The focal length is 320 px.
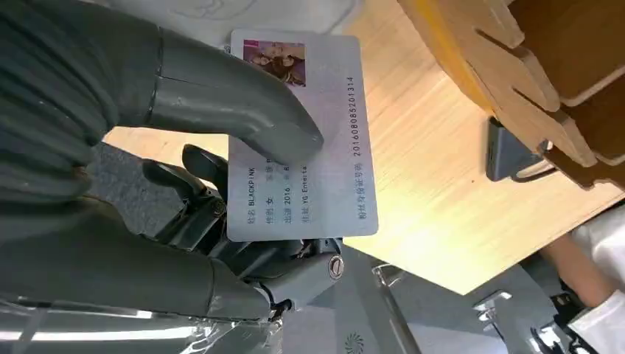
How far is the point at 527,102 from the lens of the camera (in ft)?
0.36

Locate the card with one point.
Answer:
(336, 166)

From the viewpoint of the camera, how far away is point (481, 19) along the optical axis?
9.6cm

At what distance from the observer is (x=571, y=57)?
95 mm

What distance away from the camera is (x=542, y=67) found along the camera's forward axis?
0.332ft

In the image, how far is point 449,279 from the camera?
1.517 feet

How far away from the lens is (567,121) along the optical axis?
3.91 inches

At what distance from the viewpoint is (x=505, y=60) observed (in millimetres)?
101
